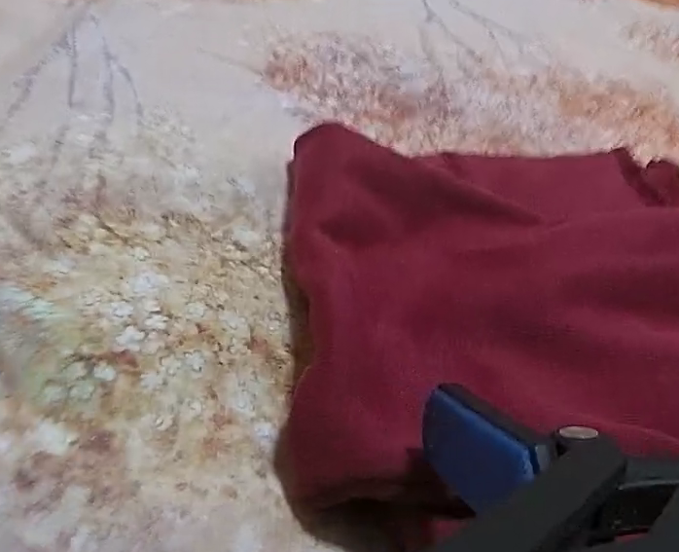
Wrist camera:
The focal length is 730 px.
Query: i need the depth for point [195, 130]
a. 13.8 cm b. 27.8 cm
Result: b.
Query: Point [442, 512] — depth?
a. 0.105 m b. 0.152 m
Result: b.
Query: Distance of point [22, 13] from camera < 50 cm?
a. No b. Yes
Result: b.
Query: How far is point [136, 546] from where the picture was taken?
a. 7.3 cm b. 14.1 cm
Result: b.
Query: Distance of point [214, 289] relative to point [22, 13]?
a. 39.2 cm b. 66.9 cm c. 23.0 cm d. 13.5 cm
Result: c.
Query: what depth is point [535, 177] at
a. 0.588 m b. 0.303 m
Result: b.
